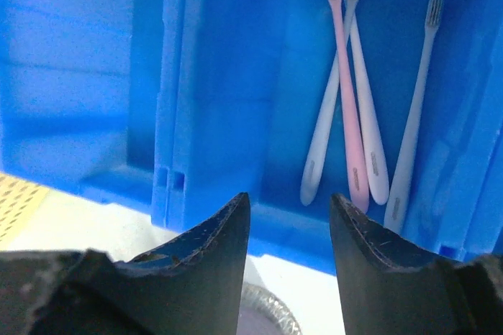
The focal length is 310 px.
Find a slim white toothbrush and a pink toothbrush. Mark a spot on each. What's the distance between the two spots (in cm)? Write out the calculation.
Slim white toothbrush: pixel (370, 130), depth ≈ 22.8 cm
Pink toothbrush: pixel (355, 160), depth ≈ 23.7 cm
Gap across the image ≈ 2.4 cm
Depth gap = 23.7 - 22.8 = 0.9 cm
Total distance = sqrt(gap across the image^2 + depth gap^2) = sqrt(2.4^2 + 0.9^2) = 2.6 cm
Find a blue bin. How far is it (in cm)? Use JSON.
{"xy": [135, 112], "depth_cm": 30.3}
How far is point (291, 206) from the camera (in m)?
0.271
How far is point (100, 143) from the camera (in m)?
0.288
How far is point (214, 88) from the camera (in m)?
0.177
